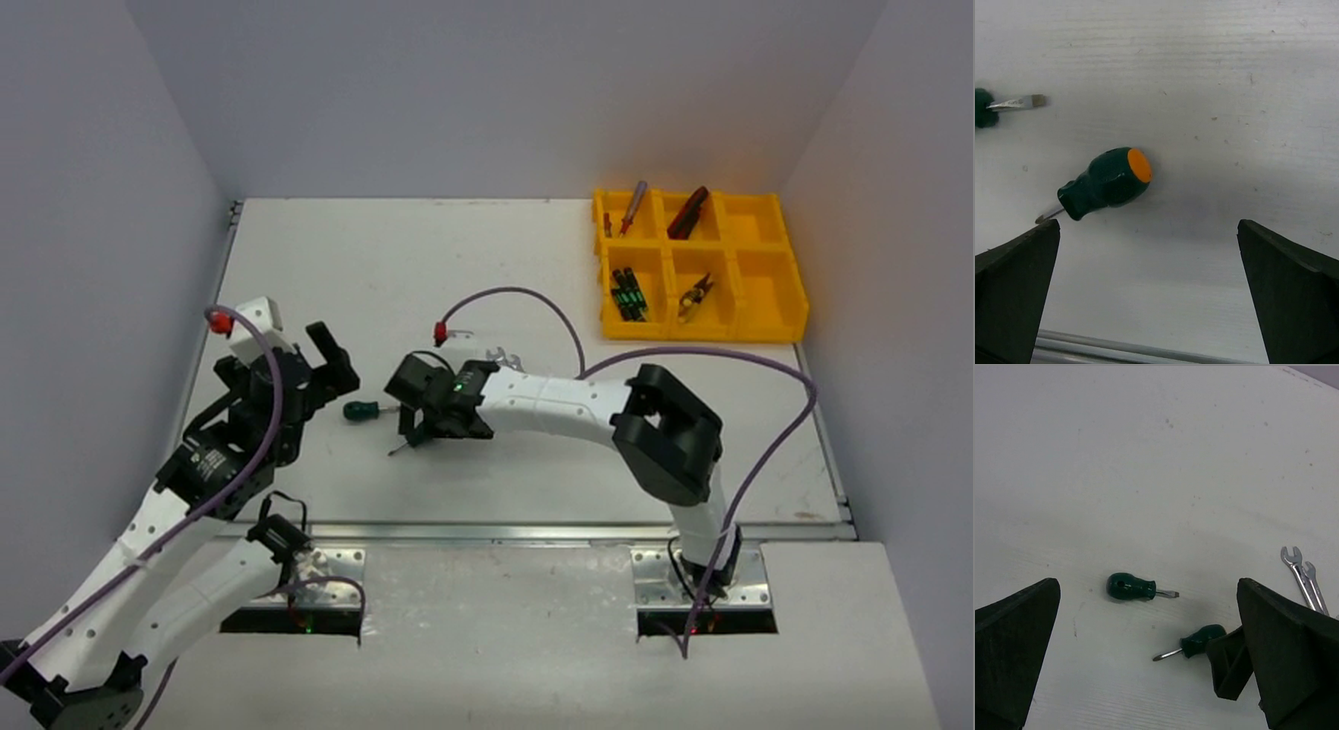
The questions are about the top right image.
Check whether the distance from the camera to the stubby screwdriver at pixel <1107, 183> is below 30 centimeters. yes
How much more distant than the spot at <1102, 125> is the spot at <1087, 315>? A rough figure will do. 5 centimeters
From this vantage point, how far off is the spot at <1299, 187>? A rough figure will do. 18 centimeters
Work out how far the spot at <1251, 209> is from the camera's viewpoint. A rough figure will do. 19 centimeters
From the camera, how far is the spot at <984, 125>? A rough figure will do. 18 centimeters
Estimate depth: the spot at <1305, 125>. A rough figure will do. 17 centimeters
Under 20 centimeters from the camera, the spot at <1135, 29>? yes
